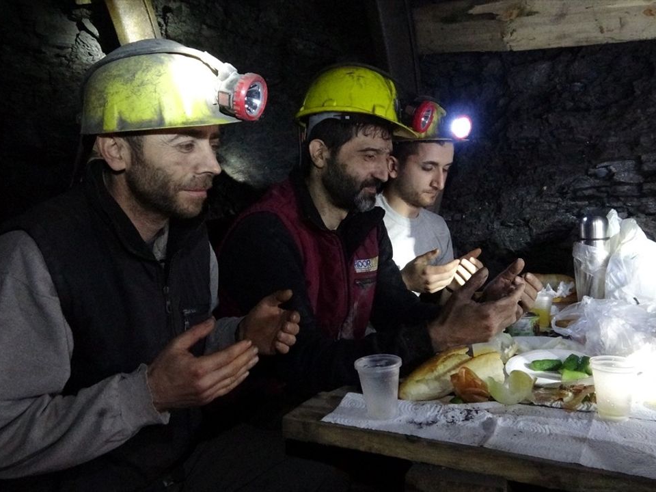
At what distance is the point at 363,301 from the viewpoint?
3.35m

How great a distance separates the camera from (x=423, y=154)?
4478 mm

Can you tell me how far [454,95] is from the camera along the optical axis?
5251 mm

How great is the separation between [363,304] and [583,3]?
329 centimetres

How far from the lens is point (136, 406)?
1.74 m

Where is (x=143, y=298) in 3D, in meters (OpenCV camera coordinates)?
(-0.74, 0.21, 2.16)

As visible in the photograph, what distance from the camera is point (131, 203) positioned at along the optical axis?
7.81 feet

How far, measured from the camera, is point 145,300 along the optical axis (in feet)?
7.12

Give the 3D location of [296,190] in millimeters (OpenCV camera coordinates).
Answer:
(-182, -317, 3065)

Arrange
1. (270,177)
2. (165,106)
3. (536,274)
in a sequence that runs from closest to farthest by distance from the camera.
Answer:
(165,106), (536,274), (270,177)

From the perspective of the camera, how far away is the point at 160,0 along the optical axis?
5363 millimetres

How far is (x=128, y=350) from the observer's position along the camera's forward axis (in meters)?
2.08

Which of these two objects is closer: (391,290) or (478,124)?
(391,290)

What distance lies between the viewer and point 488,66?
5.04 meters

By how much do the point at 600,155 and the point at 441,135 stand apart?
1.49 m

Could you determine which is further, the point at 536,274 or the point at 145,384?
the point at 536,274

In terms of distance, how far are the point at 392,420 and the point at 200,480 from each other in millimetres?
988

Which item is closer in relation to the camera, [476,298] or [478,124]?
[476,298]

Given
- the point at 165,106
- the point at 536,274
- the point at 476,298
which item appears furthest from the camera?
the point at 536,274

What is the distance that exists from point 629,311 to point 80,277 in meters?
2.50

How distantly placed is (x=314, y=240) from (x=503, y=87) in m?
3.05

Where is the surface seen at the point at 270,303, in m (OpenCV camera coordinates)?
(-0.24, 0.25, 2.29)

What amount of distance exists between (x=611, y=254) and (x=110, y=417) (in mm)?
3433
